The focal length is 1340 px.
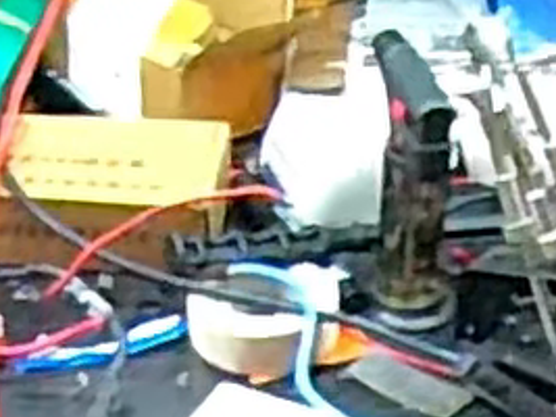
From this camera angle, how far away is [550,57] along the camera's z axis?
2.479 feet

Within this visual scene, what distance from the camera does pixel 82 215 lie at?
635 mm

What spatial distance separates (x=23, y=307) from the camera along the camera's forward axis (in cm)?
60.3

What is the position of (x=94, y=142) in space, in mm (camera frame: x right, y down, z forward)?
(-93, -33, 675)

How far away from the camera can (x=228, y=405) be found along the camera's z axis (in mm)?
538

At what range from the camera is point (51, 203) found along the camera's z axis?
24.96 inches

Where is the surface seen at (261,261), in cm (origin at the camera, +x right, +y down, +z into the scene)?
(-0.8, 2.4, 60.7)

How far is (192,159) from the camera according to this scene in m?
0.67

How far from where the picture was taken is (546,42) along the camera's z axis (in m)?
0.76

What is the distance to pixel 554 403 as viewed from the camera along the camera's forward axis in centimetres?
53.3

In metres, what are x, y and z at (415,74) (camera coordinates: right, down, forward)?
(0.057, -0.056, 0.576)

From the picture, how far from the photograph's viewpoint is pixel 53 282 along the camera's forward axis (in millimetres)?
579

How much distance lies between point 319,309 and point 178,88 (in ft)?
0.61
